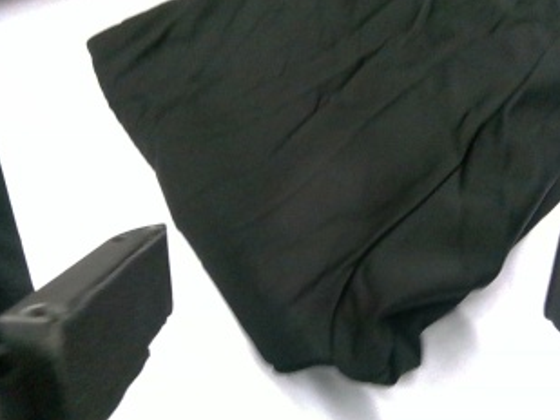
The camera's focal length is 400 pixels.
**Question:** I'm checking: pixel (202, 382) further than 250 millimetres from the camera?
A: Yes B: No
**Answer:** B

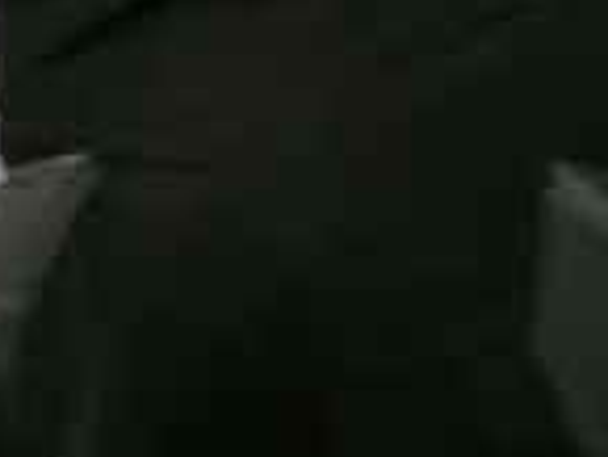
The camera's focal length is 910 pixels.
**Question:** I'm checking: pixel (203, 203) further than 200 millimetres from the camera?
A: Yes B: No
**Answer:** B

